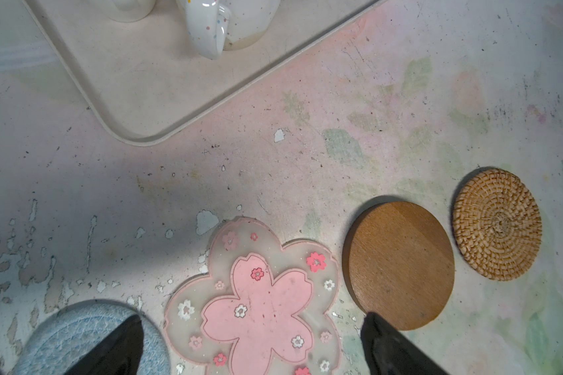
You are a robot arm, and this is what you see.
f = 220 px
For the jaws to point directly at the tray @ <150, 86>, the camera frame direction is up.
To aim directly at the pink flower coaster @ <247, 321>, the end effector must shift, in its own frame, down.
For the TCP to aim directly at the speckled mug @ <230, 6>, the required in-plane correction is 1.2 cm to the left and 12.3 cm up.
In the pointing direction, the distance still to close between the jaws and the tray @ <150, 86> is 15.3 cm.
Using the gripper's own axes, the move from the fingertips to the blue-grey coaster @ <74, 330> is 13.4 cm to the left, 7.6 cm down and 4.9 cm forward.
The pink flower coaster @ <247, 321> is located 11.3 cm from the end effector's fingertips.
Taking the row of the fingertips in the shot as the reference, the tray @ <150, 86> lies above it.
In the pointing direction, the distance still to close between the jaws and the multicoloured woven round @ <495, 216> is 13.3 cm.
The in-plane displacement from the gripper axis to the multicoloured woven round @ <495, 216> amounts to 25.5 cm to the right and 3.7 cm down.
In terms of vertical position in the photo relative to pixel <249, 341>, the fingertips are further up.
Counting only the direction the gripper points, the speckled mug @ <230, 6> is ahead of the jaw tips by 11.9 cm.
